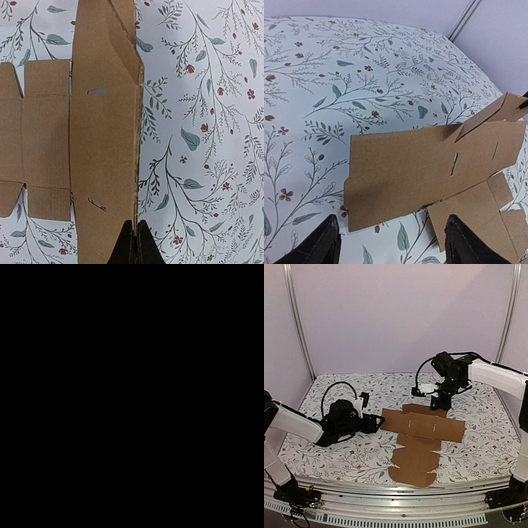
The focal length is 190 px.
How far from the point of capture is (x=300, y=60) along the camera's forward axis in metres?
0.27

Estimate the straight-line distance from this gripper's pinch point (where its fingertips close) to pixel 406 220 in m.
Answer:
0.11

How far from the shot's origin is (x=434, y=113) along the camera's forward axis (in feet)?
1.07

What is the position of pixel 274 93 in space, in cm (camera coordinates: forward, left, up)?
(21.0, 16.1, 5.1)

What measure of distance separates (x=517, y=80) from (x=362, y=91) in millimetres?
599

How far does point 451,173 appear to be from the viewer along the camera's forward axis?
20.9 cm

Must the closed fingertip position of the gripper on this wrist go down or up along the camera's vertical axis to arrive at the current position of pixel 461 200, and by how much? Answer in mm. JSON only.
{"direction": "down", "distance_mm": 42}

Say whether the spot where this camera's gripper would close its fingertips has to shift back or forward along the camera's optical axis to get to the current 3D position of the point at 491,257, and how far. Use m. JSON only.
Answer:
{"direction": "back", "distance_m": 0.039}

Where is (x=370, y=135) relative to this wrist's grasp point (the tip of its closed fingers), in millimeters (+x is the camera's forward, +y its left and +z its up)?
(36, 16, 49)

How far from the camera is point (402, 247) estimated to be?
0.17 metres

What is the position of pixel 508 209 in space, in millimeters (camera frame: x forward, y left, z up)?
(269, -197, -136)

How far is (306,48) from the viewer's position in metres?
0.29

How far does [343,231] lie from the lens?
0.16 meters

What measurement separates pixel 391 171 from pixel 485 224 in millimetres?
182

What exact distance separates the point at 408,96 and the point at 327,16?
314 mm

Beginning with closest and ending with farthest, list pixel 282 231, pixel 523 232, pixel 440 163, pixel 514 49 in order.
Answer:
pixel 282 231 → pixel 440 163 → pixel 523 232 → pixel 514 49

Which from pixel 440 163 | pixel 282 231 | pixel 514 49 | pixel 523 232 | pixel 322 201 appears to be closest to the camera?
pixel 282 231

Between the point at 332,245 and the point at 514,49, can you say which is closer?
the point at 332,245

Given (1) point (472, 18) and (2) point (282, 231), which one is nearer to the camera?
(2) point (282, 231)

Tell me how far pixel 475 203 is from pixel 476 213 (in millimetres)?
15

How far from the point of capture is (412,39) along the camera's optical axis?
0.51 meters

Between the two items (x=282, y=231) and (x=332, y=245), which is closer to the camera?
(x=332, y=245)

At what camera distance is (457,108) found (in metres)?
0.38

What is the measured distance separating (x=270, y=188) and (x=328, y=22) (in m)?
0.40

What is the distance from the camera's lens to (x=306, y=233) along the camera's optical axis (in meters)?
0.14

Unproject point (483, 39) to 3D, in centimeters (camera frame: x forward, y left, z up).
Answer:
(63.9, -35.7, 37.3)

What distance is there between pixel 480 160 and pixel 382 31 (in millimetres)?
410
